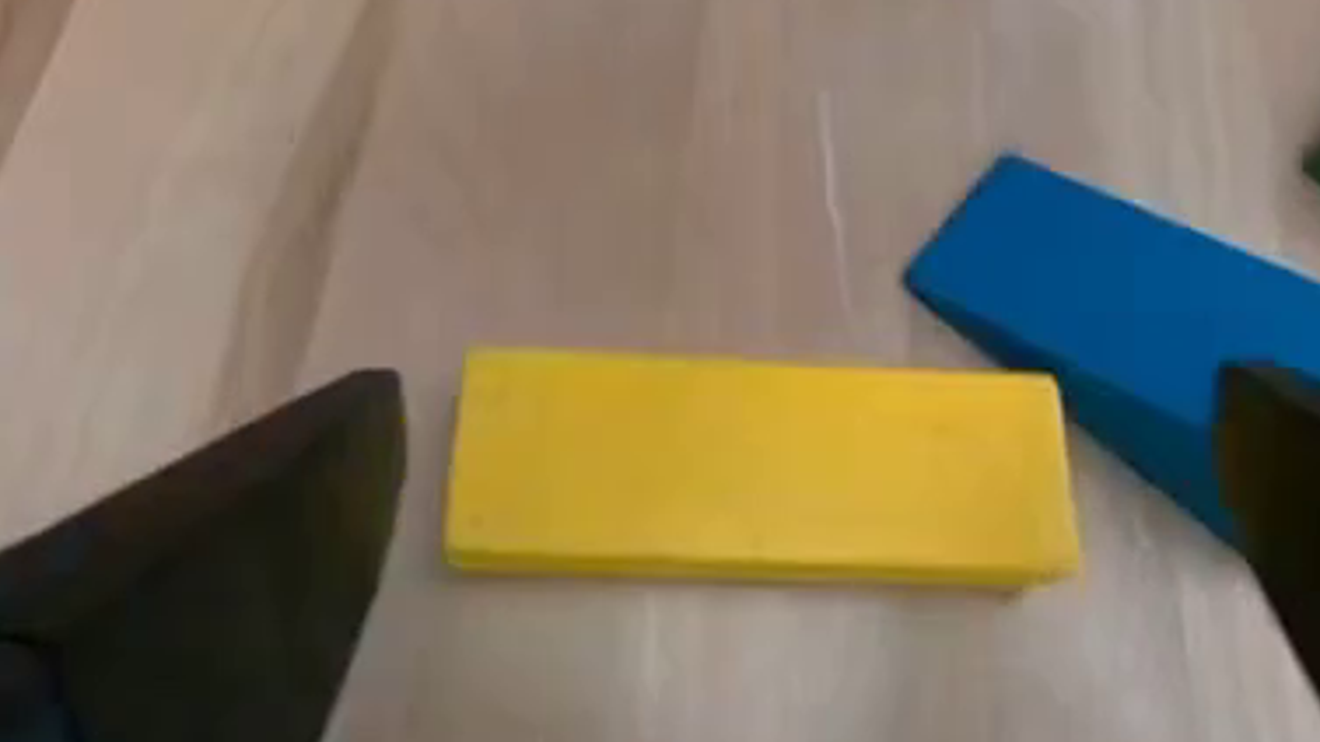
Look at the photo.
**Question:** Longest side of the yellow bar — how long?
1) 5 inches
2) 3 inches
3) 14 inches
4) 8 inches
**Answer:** 2) 3 inches

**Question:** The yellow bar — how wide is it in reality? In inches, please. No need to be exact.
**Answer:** 1 inch

